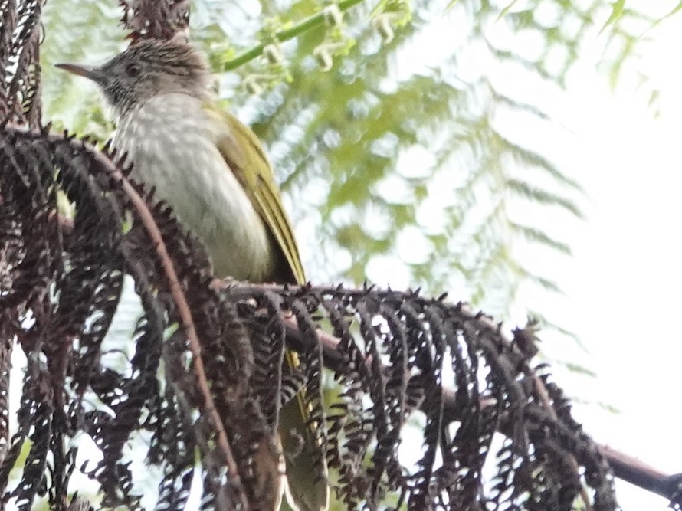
What's the camera depth reading for the perched bird, in inches?
25.9 inches
